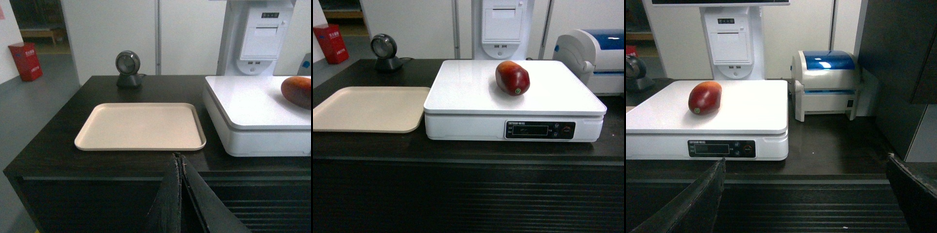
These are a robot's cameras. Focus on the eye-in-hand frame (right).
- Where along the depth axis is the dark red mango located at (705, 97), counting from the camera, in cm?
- The dark red mango located at (705, 97) appears at a camera distance of 38.3 centimeters.
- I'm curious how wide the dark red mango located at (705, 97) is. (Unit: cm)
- The estimated width of the dark red mango located at (705, 97) is 6.2 centimeters.
